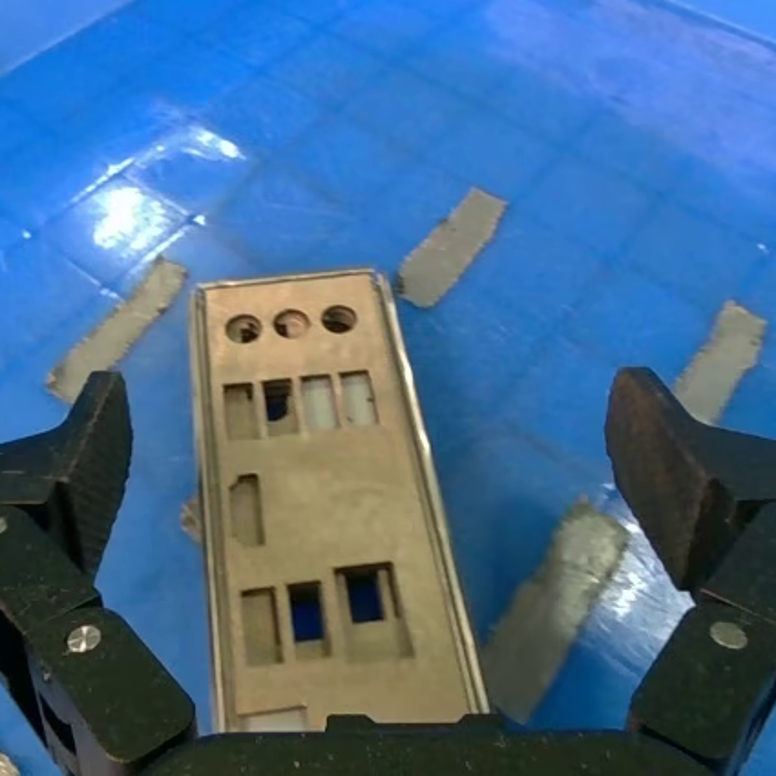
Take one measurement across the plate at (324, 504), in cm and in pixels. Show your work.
Physical size ~ 4.5 cm
Opposite edges: (205, 515), (439, 489)
Apparent size = sqrt((439 - 205)**2 + (515 - 489)**2) = 235 px
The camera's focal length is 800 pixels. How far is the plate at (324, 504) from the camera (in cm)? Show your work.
Distance = focal length * physical size / apparent size = 800 * 4.5 / 235 = 15.3 cm
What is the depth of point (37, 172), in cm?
22.9
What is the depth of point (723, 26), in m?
0.274
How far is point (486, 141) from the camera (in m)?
0.237
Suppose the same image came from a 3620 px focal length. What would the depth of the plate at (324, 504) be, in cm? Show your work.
Distance = focal length * physical size / apparent size = 3620 * 4.5 / 235 = 69.3 cm
